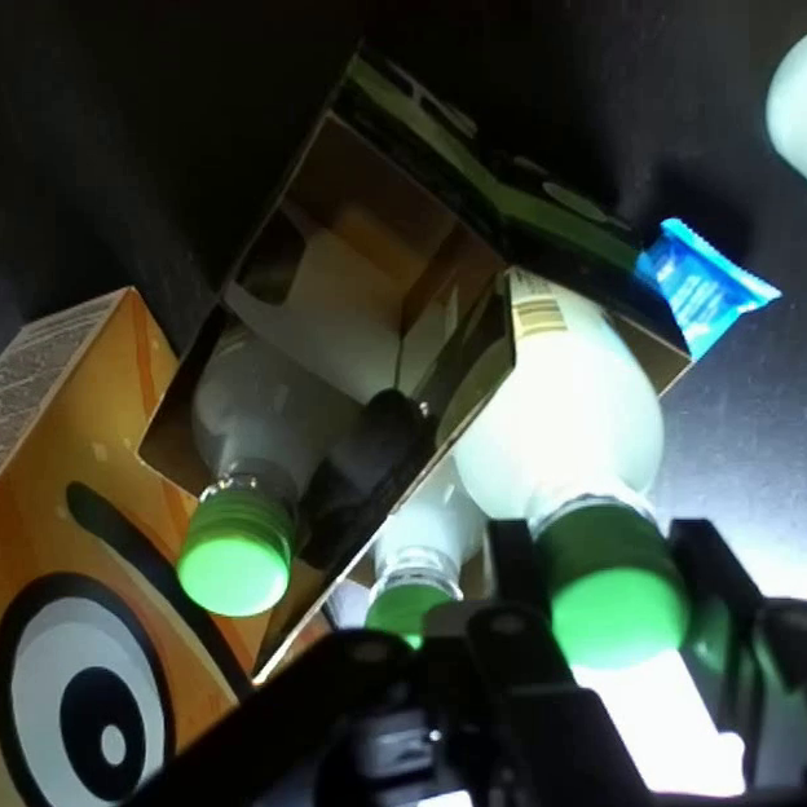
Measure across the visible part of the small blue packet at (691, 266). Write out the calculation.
Physical size ≈ 4.6 cm
Edge pixels: (659, 224), (734, 322)
Apparent size = √((734 - 659)² + (322 - 224)²) = 123 px
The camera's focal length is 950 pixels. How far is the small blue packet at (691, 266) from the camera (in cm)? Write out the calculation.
Distance = focal length · physical size / apparent size = 950 · 4.6 / 123 = 35.5 cm
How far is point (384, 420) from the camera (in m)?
0.245
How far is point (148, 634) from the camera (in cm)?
27.9
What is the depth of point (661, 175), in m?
0.332
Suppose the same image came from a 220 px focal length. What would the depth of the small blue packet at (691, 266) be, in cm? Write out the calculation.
Distance = focal length · physical size / apparent size = 220 · 4.6 / 123 = 8.2 cm
